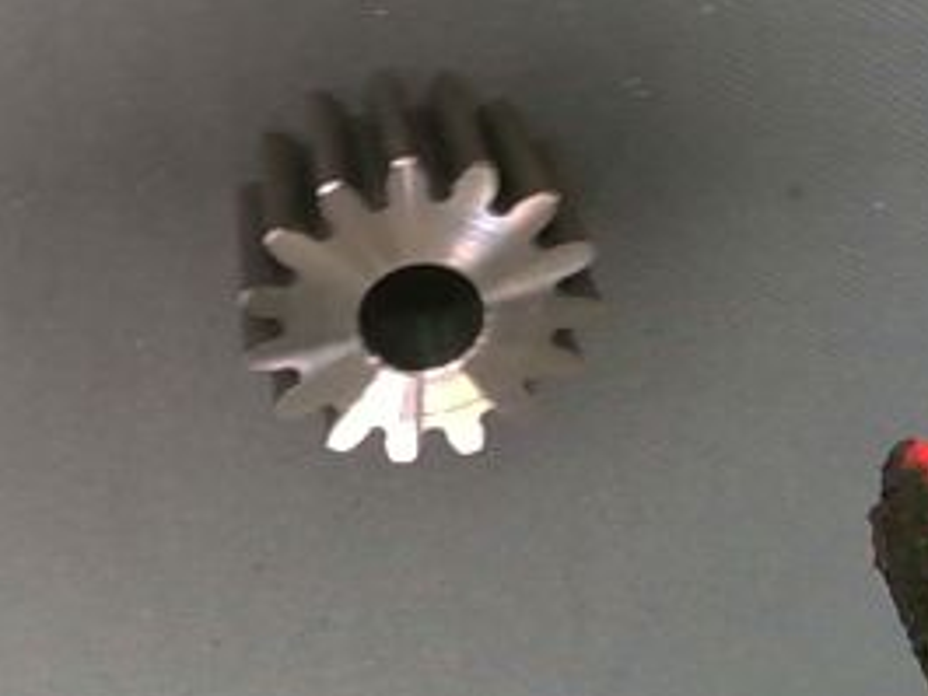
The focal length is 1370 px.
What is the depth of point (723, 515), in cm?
21.2
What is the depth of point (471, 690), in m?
0.227
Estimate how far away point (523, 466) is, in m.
0.205
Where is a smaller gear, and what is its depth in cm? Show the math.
Position in the image: (425, 292)
Edges: (395, 80), (434, 431)
Size in pixels = sqrt((434 - 395)^2 + (431 - 80)^2) = 353 px
True size ≈ 4.7 cm
Distance = focal length * true size / size in pixels = 1370 * 4.7 / 353 = 18.2 cm
